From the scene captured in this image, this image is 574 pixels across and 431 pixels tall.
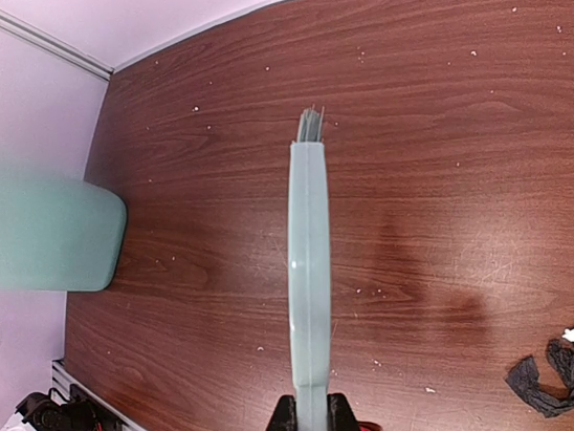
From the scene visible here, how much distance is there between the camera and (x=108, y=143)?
0.68 m

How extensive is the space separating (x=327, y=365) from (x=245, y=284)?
13.92 inches

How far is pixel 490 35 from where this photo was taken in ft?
1.06

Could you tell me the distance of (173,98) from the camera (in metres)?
0.58

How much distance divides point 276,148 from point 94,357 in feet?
1.72

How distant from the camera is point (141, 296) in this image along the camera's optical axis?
1.725 ft

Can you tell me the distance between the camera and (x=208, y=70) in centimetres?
55.0

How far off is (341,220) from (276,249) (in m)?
0.09

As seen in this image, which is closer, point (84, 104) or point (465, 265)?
point (465, 265)

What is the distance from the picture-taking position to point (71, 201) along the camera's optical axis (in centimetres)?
48.3

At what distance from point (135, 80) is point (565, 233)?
784 millimetres

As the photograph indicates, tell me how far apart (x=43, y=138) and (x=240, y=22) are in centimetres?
51.1

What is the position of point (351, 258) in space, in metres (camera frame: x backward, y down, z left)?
(-0.363, 0.044, -0.067)

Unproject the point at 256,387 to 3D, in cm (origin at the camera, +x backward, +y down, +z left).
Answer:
(-39.0, 20.4, 3.9)

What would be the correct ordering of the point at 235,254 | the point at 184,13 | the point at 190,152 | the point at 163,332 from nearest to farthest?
the point at 235,254 < the point at 163,332 < the point at 190,152 < the point at 184,13

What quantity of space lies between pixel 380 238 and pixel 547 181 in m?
0.18

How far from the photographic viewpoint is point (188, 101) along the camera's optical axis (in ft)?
1.84

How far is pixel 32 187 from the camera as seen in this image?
422mm

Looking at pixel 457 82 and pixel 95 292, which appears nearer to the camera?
pixel 457 82

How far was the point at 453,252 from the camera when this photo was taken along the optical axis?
12.20 inches

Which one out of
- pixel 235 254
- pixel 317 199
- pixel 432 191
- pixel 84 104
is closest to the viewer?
pixel 317 199

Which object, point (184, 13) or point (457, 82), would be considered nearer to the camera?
point (457, 82)

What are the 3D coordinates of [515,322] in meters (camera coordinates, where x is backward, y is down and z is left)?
(-0.265, 0.097, -0.206)
